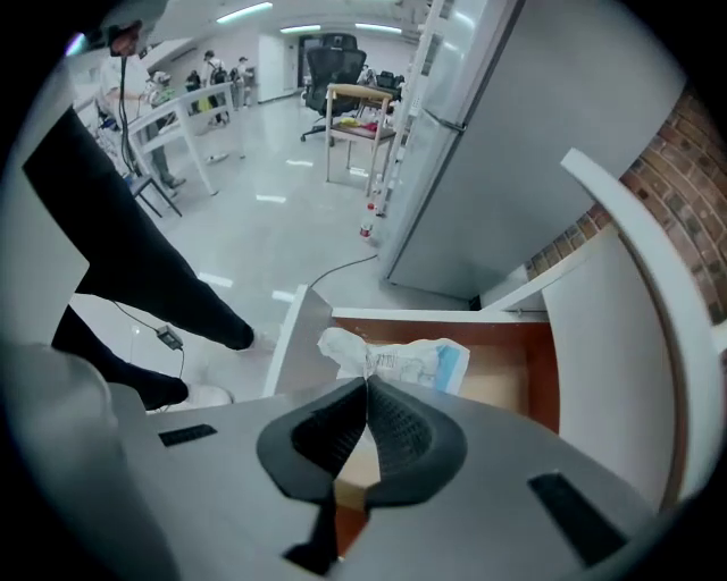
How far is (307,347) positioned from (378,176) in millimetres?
1191

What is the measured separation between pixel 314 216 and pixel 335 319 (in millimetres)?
1052

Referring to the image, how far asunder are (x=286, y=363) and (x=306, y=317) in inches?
2.01

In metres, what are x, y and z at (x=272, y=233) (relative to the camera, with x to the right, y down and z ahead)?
(-0.580, -0.360, 0.963)

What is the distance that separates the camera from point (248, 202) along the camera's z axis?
1.063m

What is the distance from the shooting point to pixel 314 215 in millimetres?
1083

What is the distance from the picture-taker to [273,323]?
0.733 m

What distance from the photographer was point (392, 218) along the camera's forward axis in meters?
0.740

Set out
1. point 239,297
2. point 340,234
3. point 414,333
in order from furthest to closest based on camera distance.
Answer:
point 340,234 > point 239,297 > point 414,333

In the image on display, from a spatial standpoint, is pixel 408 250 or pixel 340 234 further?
pixel 340 234

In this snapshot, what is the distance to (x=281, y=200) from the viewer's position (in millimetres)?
1110

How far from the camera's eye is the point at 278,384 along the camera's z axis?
13.5cm

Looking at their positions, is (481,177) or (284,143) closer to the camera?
(481,177)

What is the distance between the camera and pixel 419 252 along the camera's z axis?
654 millimetres

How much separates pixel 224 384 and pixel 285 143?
2.462 metres

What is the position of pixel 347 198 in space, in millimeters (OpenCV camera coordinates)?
(-141, -713, 1218)

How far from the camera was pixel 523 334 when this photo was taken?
18.2 cm

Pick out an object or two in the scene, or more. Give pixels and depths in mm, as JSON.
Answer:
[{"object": "open desk drawer", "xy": [500, 373], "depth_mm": 217}]
